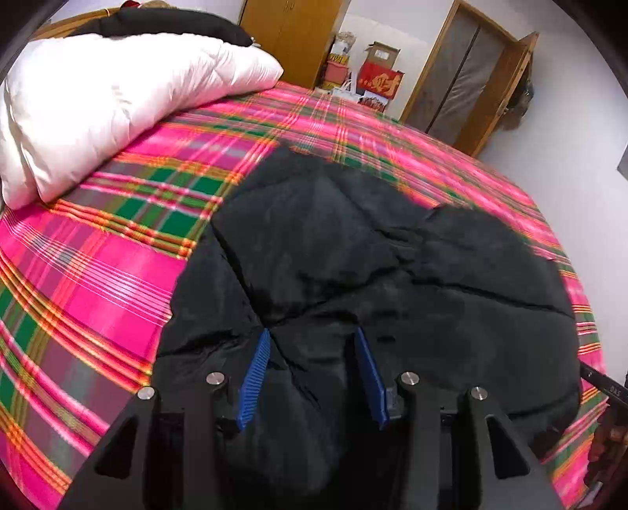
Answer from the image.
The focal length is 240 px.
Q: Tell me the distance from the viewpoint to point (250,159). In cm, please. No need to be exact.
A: Around 34 centimetres.
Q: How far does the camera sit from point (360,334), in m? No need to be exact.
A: 0.10 metres.
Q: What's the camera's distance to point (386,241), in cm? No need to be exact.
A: Around 14 centimetres.
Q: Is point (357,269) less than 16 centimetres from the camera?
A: yes
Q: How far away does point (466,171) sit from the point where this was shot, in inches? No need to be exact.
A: It's roughly 27 inches from the lens.
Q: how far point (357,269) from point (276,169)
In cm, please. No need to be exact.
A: Roughly 10 centimetres.
